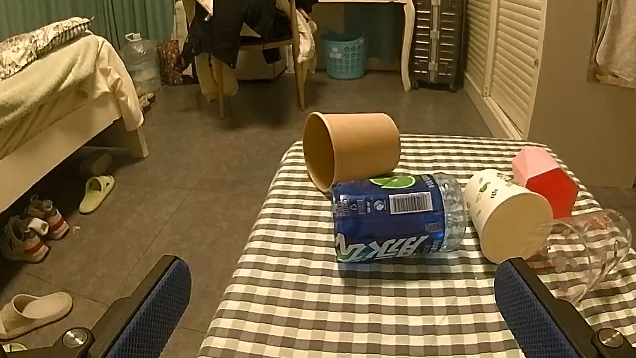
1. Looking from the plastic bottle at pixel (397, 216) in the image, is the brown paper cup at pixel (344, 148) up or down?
up
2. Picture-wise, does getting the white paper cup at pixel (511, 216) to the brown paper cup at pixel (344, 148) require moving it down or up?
up
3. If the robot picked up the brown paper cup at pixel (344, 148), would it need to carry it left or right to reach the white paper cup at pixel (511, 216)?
right
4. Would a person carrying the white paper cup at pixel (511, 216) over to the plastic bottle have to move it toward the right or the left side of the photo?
left
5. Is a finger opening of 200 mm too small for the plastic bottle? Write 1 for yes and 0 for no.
0
